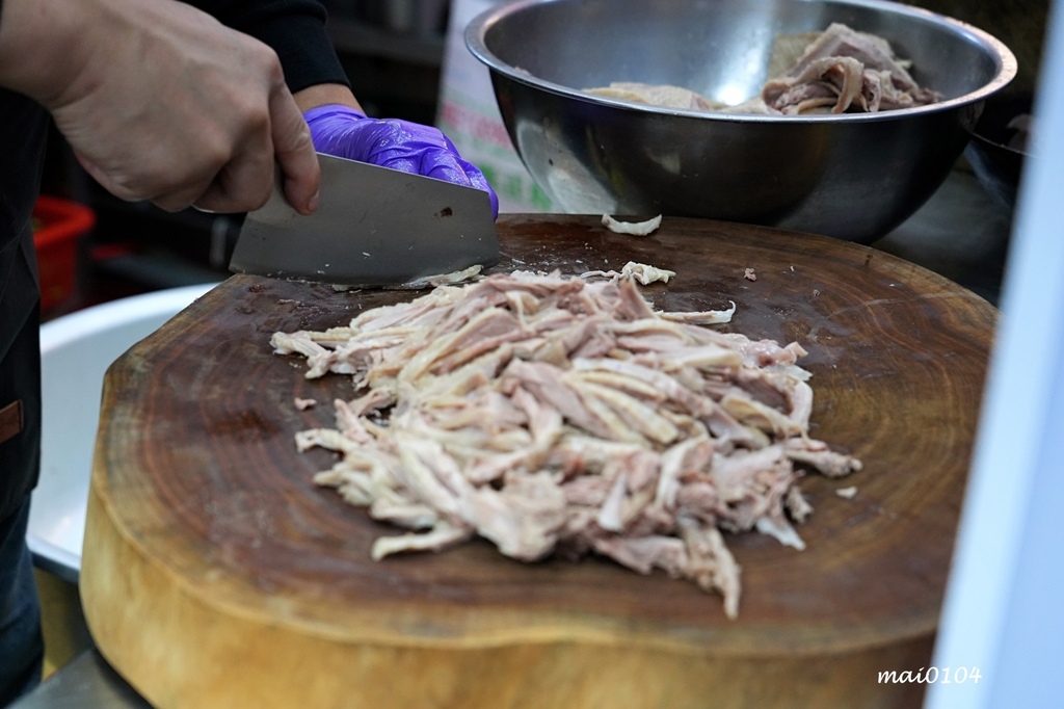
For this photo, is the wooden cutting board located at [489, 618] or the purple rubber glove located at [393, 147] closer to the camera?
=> Going with the wooden cutting board.
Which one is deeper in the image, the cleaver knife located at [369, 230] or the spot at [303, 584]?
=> Probably the cleaver knife located at [369, 230].
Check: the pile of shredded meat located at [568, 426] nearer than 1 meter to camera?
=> yes
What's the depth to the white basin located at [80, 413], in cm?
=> Close to 132.5 centimeters.
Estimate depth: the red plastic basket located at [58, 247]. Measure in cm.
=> 197.1 centimeters.
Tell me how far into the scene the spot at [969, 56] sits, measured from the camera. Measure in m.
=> 1.163 meters or so.
